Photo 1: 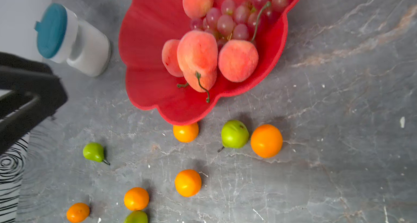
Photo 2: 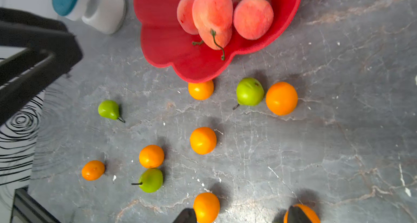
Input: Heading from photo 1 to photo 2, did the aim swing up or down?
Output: down
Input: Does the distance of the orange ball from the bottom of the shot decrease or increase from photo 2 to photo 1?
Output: decrease
